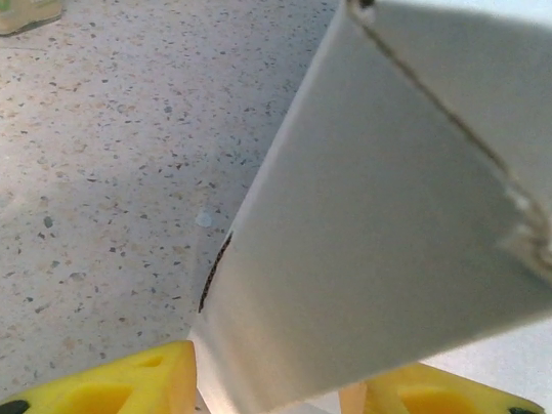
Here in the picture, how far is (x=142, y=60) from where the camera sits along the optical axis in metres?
0.23

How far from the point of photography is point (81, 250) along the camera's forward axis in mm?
155

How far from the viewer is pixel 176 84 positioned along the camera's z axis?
0.22m

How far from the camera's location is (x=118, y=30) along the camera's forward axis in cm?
24.1

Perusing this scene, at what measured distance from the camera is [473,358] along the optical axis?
0.17 m

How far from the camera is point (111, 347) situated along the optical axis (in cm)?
13.7

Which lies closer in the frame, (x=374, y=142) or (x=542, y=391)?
(x=374, y=142)

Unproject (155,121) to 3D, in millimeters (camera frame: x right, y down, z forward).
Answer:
(-62, -44, 204)

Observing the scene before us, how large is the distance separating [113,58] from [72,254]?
12.6 cm

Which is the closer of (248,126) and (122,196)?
(122,196)

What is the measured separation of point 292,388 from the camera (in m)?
0.08

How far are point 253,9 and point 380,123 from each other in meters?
0.28

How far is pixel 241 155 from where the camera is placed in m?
0.20

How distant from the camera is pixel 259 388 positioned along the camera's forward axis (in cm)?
9.2

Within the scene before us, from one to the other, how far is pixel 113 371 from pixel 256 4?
0.28 m

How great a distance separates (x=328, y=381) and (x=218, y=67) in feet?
0.69

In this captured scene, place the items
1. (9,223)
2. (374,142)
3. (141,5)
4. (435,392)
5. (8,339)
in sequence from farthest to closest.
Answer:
(141,5) → (9,223) → (8,339) → (435,392) → (374,142)

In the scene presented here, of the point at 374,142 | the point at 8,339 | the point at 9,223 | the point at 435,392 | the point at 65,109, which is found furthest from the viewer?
the point at 65,109

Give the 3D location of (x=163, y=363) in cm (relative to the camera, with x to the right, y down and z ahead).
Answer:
(-2.2, 3.1, 7.6)

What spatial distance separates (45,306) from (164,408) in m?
0.10

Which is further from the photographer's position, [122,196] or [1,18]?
[1,18]

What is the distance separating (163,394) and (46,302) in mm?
99

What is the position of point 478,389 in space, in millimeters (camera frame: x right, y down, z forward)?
(35, 31, 68)
